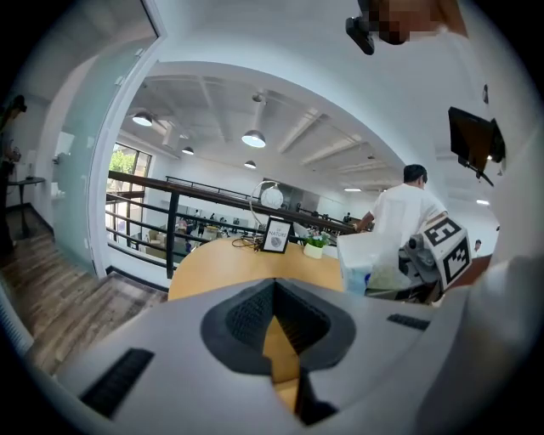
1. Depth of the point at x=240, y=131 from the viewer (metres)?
4.21 m
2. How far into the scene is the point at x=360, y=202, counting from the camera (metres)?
5.81 m
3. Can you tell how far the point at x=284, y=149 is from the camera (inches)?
195 in
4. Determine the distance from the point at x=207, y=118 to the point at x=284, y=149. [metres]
3.12 m
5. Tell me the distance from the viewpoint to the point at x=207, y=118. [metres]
3.45 m
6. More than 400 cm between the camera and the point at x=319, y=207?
Yes
